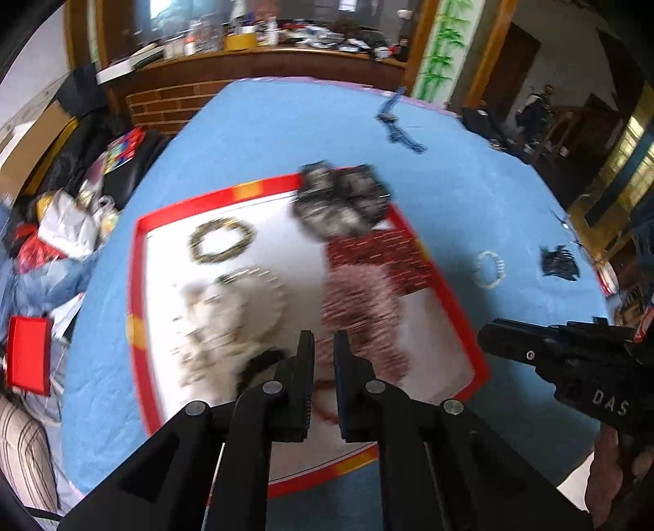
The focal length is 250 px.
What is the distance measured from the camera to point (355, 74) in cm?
61.2

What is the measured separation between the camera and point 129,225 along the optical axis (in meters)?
0.231

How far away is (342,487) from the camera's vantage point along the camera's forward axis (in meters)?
0.136

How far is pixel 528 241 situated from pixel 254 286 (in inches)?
16.40

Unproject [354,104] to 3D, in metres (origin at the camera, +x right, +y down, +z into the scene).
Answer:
(0.065, -0.372, 0.459)

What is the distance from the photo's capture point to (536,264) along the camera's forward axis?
0.288 metres

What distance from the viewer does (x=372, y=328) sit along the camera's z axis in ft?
0.551

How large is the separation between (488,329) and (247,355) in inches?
5.96

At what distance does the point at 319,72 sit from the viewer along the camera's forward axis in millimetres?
603

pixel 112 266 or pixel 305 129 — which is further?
pixel 305 129

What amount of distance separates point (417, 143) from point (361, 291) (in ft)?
1.166

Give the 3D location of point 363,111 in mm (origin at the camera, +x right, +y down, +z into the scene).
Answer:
(81, -341, 444)

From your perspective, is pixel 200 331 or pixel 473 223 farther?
pixel 473 223

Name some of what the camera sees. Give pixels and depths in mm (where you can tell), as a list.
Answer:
- blue tablecloth [254,135]: 344 mm
- red-rimmed tray [139,294]: 175 mm
- black hair tie [262,362]

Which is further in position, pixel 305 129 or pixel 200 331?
pixel 305 129

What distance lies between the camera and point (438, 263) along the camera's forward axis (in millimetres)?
256

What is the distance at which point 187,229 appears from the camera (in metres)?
0.226

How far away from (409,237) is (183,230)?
0.223 meters
